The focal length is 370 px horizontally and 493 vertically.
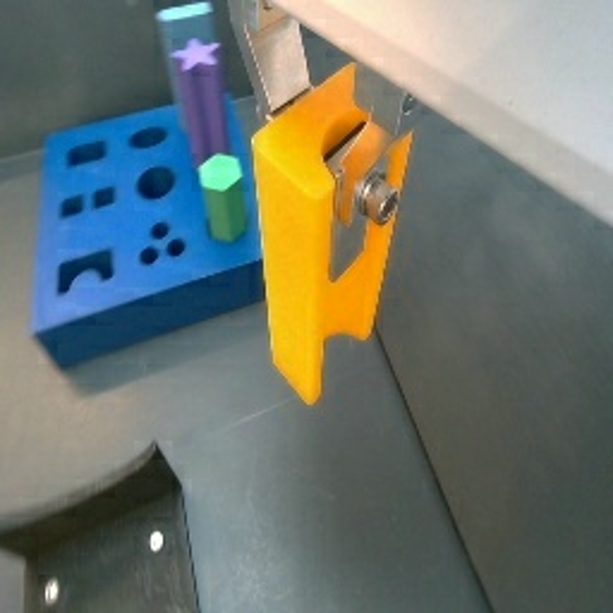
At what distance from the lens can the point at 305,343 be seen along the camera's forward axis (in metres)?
0.159

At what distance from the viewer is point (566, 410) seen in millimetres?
257

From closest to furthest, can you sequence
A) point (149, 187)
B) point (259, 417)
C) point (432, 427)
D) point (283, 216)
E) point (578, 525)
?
1. point (283, 216)
2. point (578, 525)
3. point (432, 427)
4. point (259, 417)
5. point (149, 187)

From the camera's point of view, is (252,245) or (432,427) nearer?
(432,427)

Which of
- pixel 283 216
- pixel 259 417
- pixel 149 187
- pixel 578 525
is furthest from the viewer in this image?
pixel 149 187

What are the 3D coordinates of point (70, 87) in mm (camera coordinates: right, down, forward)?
(-307, -221, 496)

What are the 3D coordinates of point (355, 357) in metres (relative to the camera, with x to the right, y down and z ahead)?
(0.056, 0.039, 0.375)

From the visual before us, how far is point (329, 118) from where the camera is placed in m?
0.124

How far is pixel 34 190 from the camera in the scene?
48.1cm

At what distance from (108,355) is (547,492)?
1.269ft

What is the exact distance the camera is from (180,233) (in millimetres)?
379

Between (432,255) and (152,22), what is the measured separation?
42.8cm

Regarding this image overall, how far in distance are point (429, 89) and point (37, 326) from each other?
36.6 centimetres

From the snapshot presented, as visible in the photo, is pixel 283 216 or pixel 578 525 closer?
pixel 283 216

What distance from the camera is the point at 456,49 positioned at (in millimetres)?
67

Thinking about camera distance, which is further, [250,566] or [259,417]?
[259,417]

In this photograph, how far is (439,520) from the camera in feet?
1.008

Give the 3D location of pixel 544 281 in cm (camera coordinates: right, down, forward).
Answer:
(18.4, -1.4, 27.8)

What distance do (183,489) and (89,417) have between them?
0.351 ft

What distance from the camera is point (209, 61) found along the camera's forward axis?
1.109 feet

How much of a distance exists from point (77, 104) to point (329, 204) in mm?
537

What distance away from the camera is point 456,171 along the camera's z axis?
343 millimetres

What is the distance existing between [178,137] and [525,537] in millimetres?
455
